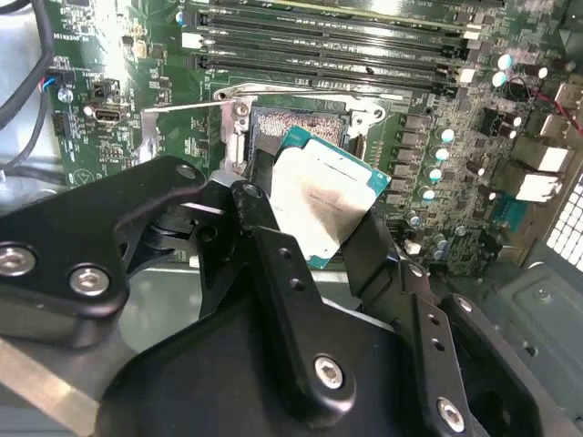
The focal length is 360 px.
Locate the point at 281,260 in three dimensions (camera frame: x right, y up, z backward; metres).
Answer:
(-0.002, -0.011, -0.086)

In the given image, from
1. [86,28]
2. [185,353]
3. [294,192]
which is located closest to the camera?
[185,353]

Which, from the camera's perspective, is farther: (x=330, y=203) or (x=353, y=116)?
(x=353, y=116)

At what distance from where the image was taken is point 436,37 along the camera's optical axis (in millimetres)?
202

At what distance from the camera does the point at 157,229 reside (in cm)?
10.3

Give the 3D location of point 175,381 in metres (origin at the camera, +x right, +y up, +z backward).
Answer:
(-0.019, -0.027, -0.058)

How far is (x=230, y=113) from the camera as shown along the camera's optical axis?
0.672ft

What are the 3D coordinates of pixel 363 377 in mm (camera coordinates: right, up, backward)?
(16, -34, -76)

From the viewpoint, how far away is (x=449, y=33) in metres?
0.20

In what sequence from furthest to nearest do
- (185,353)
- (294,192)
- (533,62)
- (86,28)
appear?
(533,62)
(86,28)
(294,192)
(185,353)

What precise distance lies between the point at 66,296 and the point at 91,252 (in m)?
0.01

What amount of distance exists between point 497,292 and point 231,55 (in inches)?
8.72

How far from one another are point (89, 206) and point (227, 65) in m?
0.15

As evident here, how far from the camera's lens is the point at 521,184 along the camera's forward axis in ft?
0.72

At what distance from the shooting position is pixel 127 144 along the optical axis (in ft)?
0.72

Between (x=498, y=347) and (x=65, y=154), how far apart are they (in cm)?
24.3

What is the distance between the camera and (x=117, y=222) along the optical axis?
7.8cm

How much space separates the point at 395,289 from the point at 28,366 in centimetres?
9.4

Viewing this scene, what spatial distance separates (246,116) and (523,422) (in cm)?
18.5

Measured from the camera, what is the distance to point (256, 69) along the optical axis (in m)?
0.20

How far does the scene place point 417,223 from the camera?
0.834 ft

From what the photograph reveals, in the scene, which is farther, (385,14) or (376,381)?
(385,14)

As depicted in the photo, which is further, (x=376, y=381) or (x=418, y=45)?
(x=418, y=45)
